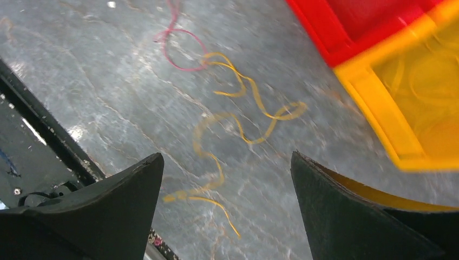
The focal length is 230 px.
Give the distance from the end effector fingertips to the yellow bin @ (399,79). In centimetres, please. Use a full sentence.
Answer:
The yellow bin @ (399,79) sits 19.8 centimetres from the gripper's fingertips.
